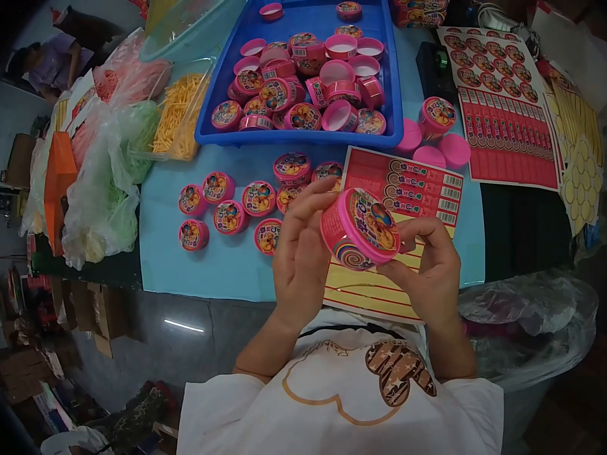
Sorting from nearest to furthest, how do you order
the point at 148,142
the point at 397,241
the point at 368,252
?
the point at 368,252 → the point at 397,241 → the point at 148,142

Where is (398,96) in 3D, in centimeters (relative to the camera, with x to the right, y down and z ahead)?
(15.5, -22.2, 32.0)

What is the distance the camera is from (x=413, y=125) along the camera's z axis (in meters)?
0.365

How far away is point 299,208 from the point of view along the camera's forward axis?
0.181 m

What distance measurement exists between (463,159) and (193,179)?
559mm

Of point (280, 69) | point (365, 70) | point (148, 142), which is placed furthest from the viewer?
point (148, 142)

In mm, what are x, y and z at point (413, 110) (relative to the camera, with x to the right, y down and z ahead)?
(218, -239, 388)

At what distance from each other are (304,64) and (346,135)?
0.620 ft

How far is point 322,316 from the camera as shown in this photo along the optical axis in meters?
0.402

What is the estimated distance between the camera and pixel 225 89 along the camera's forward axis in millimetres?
421

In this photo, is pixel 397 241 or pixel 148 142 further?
pixel 148 142

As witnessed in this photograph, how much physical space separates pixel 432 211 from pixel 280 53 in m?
0.439

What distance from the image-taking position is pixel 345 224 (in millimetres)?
156

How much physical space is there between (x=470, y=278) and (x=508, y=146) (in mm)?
289

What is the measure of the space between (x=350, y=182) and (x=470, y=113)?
1.013 feet

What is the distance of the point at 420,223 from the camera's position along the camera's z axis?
0.598 ft

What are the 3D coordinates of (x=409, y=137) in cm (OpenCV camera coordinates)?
(18.6, -16.3, 36.3)

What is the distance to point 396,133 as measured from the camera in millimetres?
324

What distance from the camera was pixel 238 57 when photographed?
422 mm

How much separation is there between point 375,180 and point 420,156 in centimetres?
9.5

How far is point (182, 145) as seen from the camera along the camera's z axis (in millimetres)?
445

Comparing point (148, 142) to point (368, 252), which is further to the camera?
point (148, 142)
